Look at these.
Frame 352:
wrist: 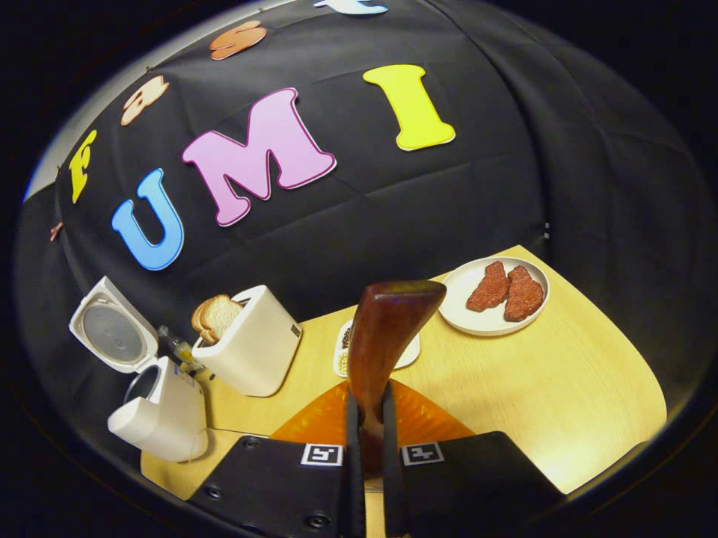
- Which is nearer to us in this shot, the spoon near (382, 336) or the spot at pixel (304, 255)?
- The spoon near (382, 336).
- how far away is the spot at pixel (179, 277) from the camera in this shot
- Roughly 62.3 centimeters.
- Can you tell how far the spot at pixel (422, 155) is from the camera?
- Roughly 51.2 centimeters.
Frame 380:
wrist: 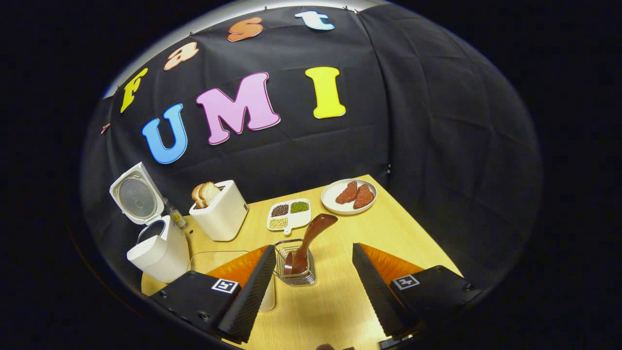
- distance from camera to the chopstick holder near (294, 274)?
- Roughly 22.7 centimeters.
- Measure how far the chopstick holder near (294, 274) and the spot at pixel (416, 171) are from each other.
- Roughly 77.5 centimeters.
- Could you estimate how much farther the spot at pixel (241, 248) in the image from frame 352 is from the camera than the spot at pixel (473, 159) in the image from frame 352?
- Roughly 8.7 centimeters.
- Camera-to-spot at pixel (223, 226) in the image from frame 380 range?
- Roughly 42.8 centimeters.
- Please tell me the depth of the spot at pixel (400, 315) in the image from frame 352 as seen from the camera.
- Roughly 8.5 centimeters.
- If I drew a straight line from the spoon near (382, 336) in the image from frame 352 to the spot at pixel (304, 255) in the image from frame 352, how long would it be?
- Roughly 55.5 centimeters.
